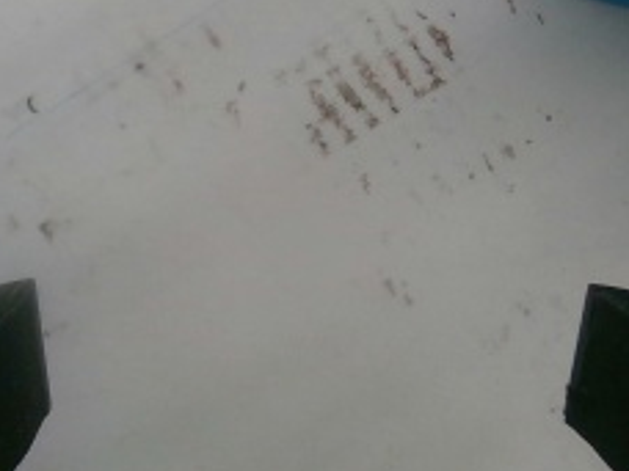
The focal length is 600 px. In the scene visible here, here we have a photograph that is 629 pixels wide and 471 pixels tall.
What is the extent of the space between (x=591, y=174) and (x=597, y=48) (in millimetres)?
54

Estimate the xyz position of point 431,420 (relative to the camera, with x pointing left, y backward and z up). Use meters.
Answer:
(-0.050, -0.263, -0.081)

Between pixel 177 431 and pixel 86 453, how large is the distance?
0.129 ft

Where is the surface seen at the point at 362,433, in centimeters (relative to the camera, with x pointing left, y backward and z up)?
(-2.0, -25.8, -8.6)

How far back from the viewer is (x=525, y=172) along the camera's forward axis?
269 mm

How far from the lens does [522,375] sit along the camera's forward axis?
27.0cm

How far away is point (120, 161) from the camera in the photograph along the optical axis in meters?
0.240

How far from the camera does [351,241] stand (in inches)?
10.10

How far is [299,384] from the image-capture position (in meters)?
0.253

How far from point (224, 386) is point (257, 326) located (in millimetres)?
29

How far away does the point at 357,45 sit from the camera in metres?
0.257

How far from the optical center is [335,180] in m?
0.255

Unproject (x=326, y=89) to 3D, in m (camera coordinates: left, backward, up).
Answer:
(-0.004, -0.254, 0.060)

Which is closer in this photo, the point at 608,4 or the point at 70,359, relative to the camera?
the point at 70,359

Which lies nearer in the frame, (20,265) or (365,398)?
(20,265)

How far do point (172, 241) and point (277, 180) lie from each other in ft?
0.165

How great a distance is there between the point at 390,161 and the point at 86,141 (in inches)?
4.96

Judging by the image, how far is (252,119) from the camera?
0.817 feet

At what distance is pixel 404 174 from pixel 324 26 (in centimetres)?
7.0

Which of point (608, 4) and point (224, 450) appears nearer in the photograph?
point (224, 450)

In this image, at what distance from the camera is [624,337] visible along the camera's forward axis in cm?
8.6
